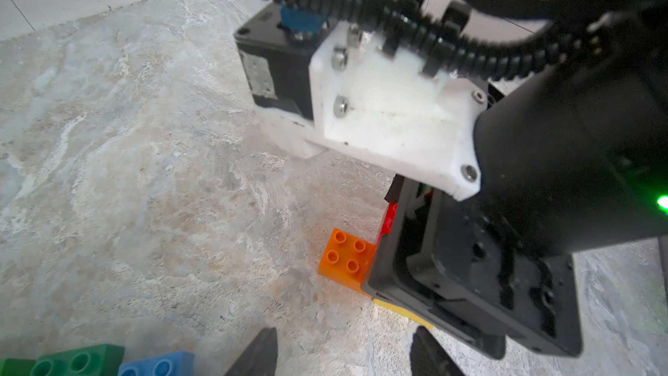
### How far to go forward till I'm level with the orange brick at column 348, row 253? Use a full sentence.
Looking down the gripper's axis, the fingertips are behind the orange brick at column 348, row 253 by 4 in.

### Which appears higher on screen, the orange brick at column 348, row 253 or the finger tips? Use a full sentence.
The orange brick at column 348, row 253 is higher in the photo.

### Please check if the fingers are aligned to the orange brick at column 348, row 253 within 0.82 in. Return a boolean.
false

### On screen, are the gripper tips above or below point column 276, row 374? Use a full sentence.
The gripper tips appear above point column 276, row 374 in the camera image.

